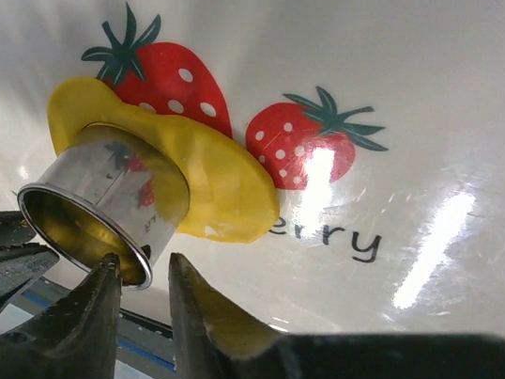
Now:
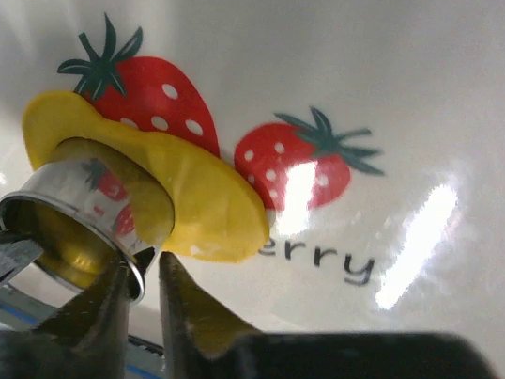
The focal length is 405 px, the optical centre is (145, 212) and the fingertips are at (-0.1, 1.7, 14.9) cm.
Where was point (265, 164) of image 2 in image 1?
[275, 144]
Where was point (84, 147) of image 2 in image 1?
[104, 132]
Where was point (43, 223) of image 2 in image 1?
[60, 211]
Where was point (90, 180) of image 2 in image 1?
[108, 164]
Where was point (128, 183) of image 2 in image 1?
[144, 166]
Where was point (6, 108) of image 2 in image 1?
[32, 96]
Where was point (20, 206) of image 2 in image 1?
[37, 197]
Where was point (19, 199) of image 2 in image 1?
[36, 191]
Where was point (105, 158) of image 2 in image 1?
[124, 142]
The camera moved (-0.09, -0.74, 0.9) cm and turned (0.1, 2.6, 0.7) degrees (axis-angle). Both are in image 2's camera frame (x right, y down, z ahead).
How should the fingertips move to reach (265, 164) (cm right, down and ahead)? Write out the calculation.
Same point in image 1: (275, 144)
Lens distortion: small
Corrected for the turn = (275, 144) rotated by (-0.1, -2.6, -0.7) degrees = (254, 144)
Parallax in y = 144 - 164 = -20 px
Pixels from centre = 144 - 212 = -68 px
Depth = (focal length * move down - pixels from centre * move ahead) / parallax = (405 * (-0.74) - (-68) * 0.9) / (-20) = (-299.7 - (-61.2)) / (-20) = -238.5 / (-20) = 11.9 cm
Right of the camera = (x - centre x) * depth / focal length = (265 - 145) * 11.9 / 405 = 3.5 cm
Down from the camera = (y - centre y) * depth / focal length = (164 - 212) * 11.9 / 405 = -1.4 cm
Offset = (right, down, depth) - fingertips = (3.5, -1.4, 11.9) - (-0.1, 1.7, 14.9) = (3.6, -3.1, -3.0) cm
Between the fingers? no
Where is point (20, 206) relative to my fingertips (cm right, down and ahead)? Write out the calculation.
Same point in image 1: (37, 197)
Lens distortion: small
Corrected for the turn = (37, 197) rotated by (-0.1, -2.6, -0.7) degrees = (17, 199)
Parallax in y = 199 - 206 = -7 px, too small to triangulate
Depth ≈ 14.9 cm
Right of the camera = (x - centre x) * depth / focal length = (20 - 145) * 14.9 / 405 = -4.6 cm
Down from the camera = (y - centre y) * depth / focal length = (206 - 212) * 14.9 / 405 = -0.2 cm
Offset = (right, down, depth) - fingertips = (-4.6, -0.2, 14.9) - (-0.1, 1.7, 14.9) = (-4.5, -1.9, 0.0) cm
Between the fingers? maybe
